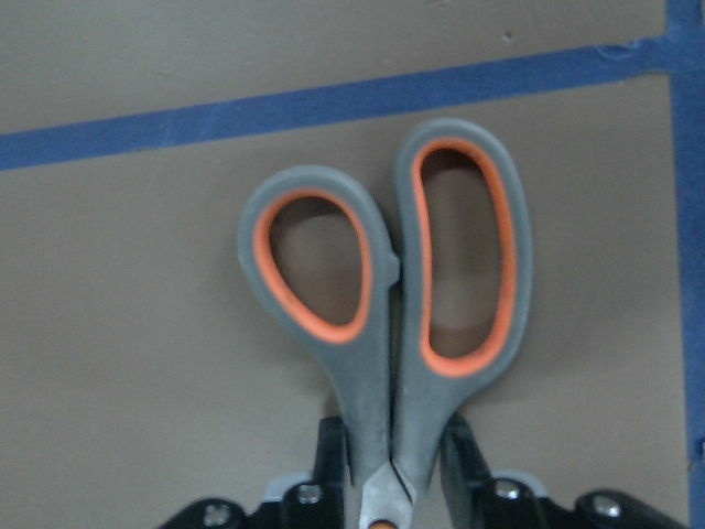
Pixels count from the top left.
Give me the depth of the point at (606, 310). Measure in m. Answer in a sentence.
The point at (606, 310) sits 0.145 metres from the camera.
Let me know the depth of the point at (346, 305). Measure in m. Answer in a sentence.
The point at (346, 305) sits 0.148 metres from the camera.
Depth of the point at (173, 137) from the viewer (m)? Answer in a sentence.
From the viewpoint of this photo, the point at (173, 137) is 0.143 metres away.
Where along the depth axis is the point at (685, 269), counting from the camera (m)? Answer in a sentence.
The distance from the camera to the point at (685, 269) comes out to 0.143 metres.
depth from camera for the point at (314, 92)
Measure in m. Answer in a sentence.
The estimated depth of the point at (314, 92) from the camera is 0.140 metres.
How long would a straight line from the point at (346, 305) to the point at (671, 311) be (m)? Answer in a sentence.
The distance of the point at (346, 305) from the point at (671, 311) is about 0.092 metres.
